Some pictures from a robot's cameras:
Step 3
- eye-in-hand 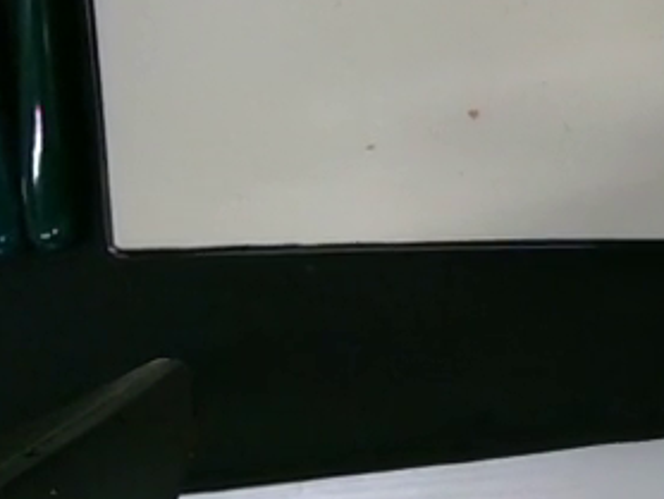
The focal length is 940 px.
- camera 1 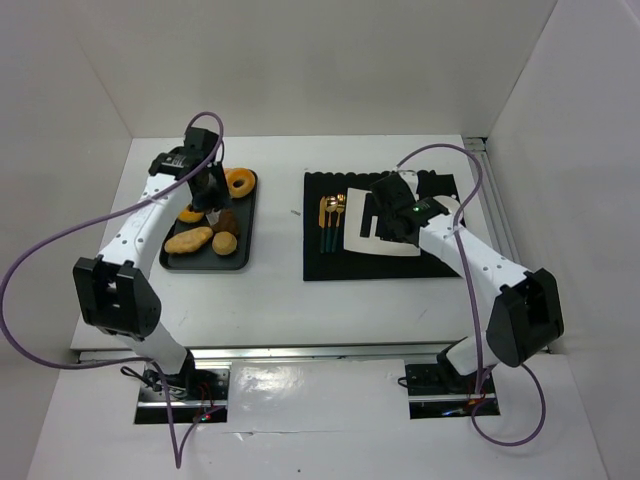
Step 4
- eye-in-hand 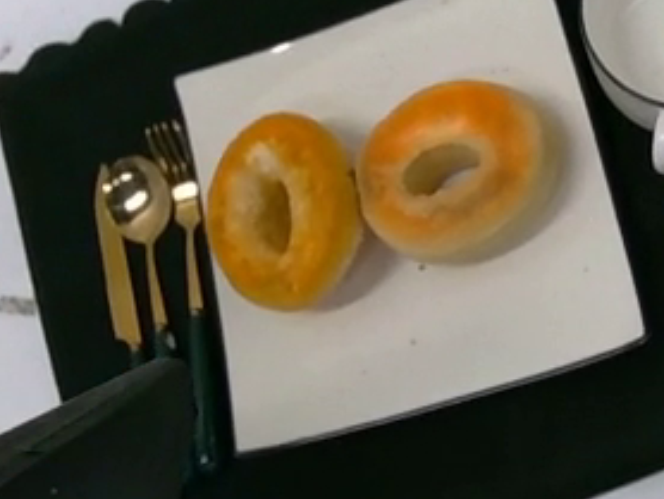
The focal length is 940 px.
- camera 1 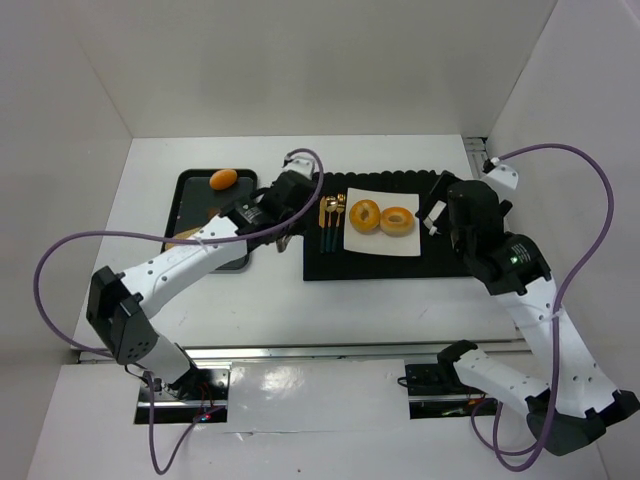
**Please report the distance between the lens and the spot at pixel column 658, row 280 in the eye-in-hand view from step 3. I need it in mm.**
Looks like 248 millimeters.

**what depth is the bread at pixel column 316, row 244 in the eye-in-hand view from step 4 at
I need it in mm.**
Looks like 443 millimeters.

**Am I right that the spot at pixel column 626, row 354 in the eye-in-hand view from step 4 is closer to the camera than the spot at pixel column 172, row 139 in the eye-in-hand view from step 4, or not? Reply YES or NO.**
YES

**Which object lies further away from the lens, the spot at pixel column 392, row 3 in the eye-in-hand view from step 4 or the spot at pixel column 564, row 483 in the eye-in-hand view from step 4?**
The spot at pixel column 392, row 3 in the eye-in-hand view from step 4 is the farther one.

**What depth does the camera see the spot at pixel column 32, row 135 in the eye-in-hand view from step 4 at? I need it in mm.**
About 597 millimeters from the camera.

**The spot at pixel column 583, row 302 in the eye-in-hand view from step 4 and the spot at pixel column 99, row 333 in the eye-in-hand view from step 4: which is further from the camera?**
The more distant is the spot at pixel column 99, row 333 in the eye-in-hand view from step 4.

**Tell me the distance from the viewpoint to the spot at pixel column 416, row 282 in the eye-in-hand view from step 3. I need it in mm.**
Its depth is about 264 millimeters.

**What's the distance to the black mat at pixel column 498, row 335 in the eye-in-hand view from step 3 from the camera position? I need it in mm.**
Its depth is about 262 millimeters.

